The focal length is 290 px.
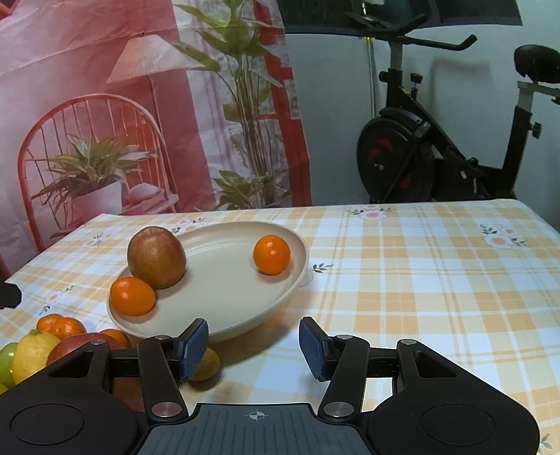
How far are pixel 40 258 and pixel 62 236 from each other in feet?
0.628

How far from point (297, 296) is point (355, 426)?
198mm

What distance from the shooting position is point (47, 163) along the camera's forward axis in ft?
1.770

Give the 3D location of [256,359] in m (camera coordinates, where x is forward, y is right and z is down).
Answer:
(0.188, -0.015, 0.091)

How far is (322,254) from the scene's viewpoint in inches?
12.06

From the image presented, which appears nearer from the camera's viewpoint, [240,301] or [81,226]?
[240,301]

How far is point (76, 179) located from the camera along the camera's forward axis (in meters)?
0.601

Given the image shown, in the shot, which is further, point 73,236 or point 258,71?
point 258,71

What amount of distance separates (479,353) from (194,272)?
0.896 ft

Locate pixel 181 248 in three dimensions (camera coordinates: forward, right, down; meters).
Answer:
(0.282, -0.099, 0.020)

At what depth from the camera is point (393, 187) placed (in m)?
1.273

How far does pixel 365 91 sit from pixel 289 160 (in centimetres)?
81.5

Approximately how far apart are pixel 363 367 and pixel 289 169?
0.974 metres

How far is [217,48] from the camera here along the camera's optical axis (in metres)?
0.749

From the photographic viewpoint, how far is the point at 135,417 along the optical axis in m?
0.046

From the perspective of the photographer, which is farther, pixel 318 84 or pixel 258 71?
pixel 318 84

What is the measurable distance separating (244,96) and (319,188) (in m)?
0.786

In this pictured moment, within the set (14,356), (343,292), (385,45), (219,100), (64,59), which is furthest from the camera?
(385,45)

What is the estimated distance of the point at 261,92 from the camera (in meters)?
0.882

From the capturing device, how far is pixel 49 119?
514mm

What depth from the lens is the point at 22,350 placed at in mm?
127

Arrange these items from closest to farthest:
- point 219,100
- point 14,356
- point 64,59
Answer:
point 14,356 → point 64,59 → point 219,100

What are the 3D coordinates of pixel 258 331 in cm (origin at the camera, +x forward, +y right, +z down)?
(21.3, -1.6, 7.9)
